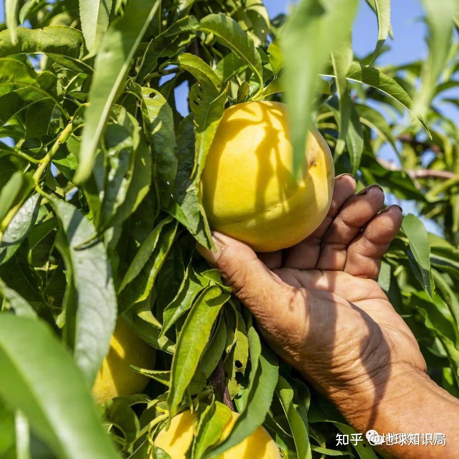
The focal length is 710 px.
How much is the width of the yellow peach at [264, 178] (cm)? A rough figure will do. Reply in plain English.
Width-wise, the yellow peach at [264, 178] comes in at 8 cm.
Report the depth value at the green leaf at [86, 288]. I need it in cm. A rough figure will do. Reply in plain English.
Relative to the camera, the green leaf at [86, 288] sits at a depth of 35 cm.
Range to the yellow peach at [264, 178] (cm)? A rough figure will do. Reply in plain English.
The yellow peach at [264, 178] lies at roughly 41 cm from the camera.
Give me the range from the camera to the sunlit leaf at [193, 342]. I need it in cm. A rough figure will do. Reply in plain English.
Relative to the camera, the sunlit leaf at [193, 342] sits at a depth of 40 cm.
